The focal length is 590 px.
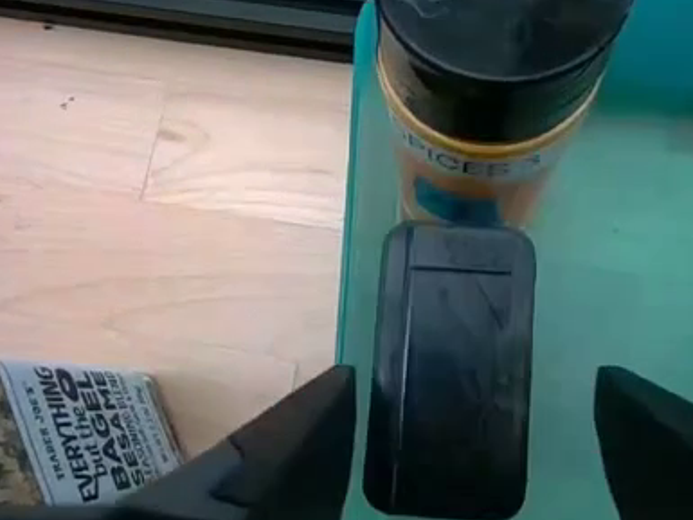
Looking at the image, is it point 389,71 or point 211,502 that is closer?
point 211,502

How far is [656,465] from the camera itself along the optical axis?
0.08m

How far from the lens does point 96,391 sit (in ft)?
0.54

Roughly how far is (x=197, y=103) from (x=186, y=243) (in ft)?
0.17

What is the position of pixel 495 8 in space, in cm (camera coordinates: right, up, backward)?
(2.4, 4.1, -9.3)

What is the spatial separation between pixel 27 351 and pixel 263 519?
0.593 ft

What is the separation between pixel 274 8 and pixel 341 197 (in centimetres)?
7.0

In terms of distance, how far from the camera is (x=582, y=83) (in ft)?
0.31

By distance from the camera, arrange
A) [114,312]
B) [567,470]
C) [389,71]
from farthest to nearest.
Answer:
1. [114,312]
2. [567,470]
3. [389,71]

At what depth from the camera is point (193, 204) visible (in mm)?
216

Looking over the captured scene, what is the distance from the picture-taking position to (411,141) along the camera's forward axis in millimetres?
119

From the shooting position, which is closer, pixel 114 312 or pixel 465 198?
pixel 465 198

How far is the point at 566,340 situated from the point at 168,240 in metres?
0.14

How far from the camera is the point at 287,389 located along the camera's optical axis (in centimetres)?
19.6

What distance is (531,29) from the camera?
91 mm

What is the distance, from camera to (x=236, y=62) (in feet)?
0.74

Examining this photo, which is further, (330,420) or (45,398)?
(45,398)

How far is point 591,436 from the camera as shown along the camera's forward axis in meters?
0.18

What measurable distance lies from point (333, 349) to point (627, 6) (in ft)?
0.45

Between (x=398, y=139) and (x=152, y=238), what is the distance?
122 mm

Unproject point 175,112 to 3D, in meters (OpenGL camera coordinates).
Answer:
(-0.062, 0.054, -0.225)

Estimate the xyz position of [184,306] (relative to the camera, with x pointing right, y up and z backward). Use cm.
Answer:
(-5.5, -1.6, -20.8)

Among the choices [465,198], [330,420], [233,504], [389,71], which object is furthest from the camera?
[465,198]
